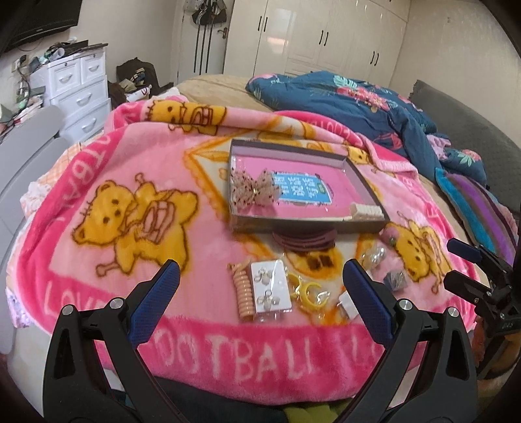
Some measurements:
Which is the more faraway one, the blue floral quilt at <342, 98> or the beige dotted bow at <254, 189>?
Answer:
For the blue floral quilt at <342, 98> versus the beige dotted bow at <254, 189>, the deeper object is the blue floral quilt.
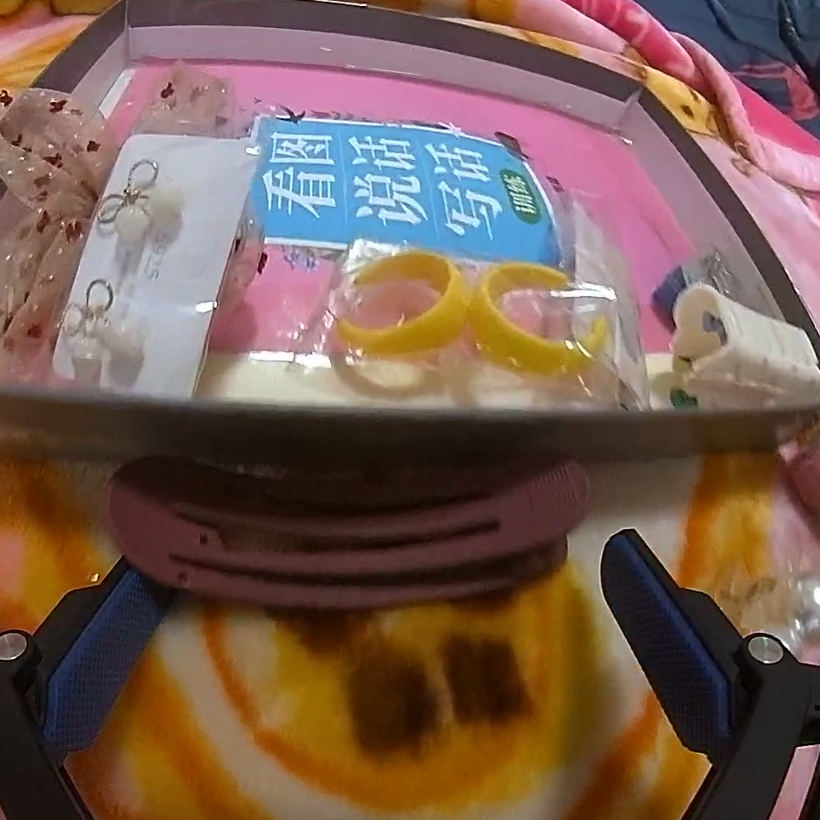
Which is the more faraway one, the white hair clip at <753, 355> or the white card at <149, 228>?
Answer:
For the white hair clip at <753, 355> versus the white card at <149, 228>, the deeper object is the white hair clip.
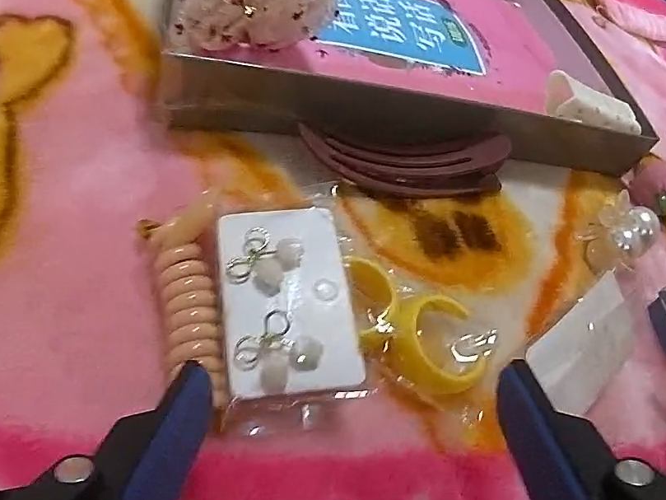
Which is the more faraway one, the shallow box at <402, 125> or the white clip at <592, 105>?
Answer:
For the shallow box at <402, 125> versus the white clip at <592, 105>, the deeper object is the white clip.
